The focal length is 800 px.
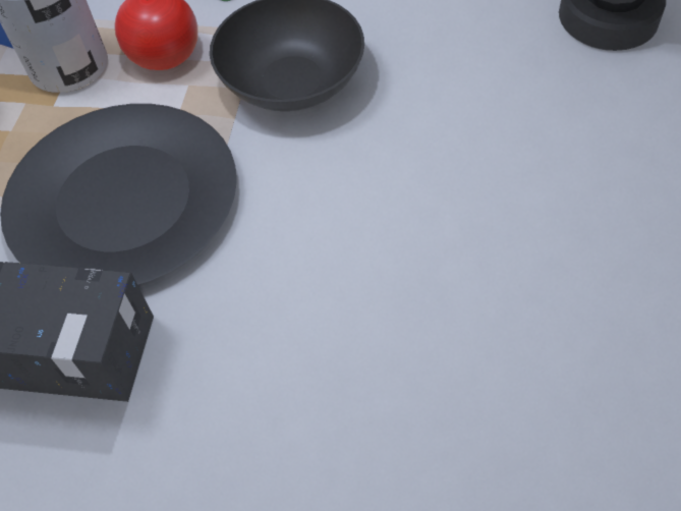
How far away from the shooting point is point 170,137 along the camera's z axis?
77.8 centimetres

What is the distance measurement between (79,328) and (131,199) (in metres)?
0.182

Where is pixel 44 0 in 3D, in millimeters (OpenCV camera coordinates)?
(-269, -232, 734)

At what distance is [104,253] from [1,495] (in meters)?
0.213

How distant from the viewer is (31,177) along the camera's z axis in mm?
756

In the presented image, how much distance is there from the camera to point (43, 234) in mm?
722

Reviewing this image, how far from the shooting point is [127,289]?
619mm

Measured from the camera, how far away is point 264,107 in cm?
76.3

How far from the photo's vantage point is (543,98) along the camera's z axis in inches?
31.21

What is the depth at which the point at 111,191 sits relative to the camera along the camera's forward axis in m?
0.752

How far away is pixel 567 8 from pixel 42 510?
670 millimetres

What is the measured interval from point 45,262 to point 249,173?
0.648ft

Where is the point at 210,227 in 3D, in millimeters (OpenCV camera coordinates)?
(-115, -25, 712)

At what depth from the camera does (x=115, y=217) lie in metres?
0.736

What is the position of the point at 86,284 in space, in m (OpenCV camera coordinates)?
(-0.194, 0.022, 0.618)

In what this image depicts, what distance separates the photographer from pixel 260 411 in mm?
631
